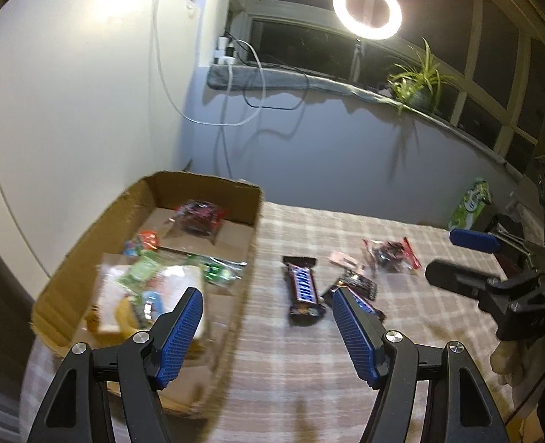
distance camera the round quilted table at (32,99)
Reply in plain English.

No round quilted table in view, so I can't say.

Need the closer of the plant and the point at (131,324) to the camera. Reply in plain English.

The nearer one is the point at (131,324).

